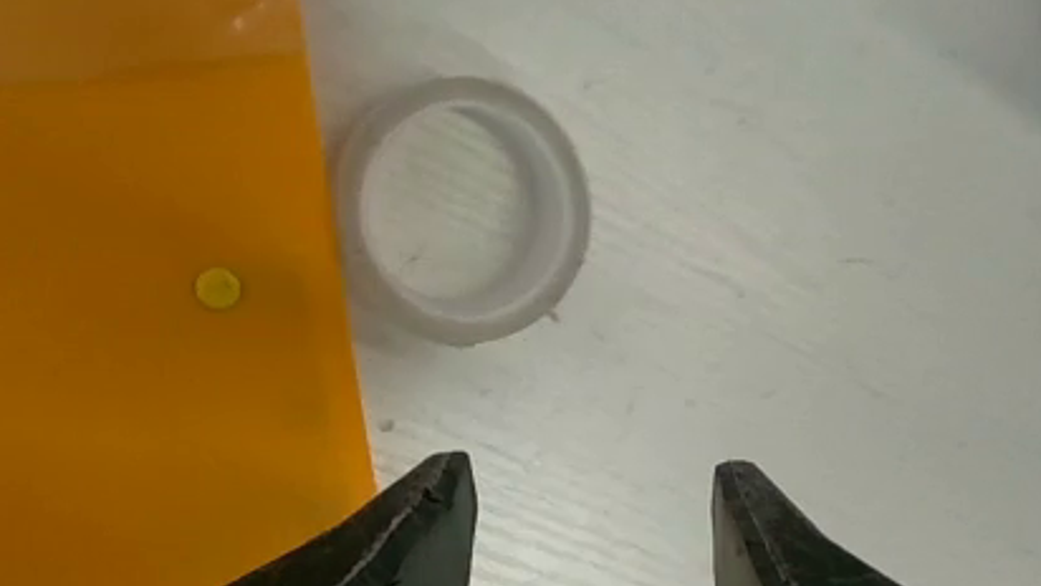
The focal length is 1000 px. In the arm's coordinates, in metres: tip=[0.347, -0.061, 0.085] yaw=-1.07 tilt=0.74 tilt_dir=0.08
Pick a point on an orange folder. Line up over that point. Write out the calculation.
Orange folder: pixel (66, 258)
Spot straight below the gripper: (494, 383)
Offset right in the image ~ -0.077 m
Offset up in the image ~ 0.031 m
Image right, in the arm's axes = (cos(yaw), sin(yaw)) = (cos(-1.07), sin(-1.07)) = (0.480, -0.877)
Image up, in the arm's axes = (-sin(yaw), cos(yaw)) = (0.877, 0.480)
Move = offset right * image right + offset up * image up = -0.077 * (0.480, -0.877) + 0.031 * (0.877, 0.480) = (-0.010, 0.082) m
Target = tip + move = (0.347, -0.061) + (-0.010, 0.082) = (0.337, 0.021) m
Distance to move = sqrt((-0.010)**2 + 0.082**2) = 0.083 m
Lined up to begin with (within 0.02 m)? 0.083 >= 0.02, so no
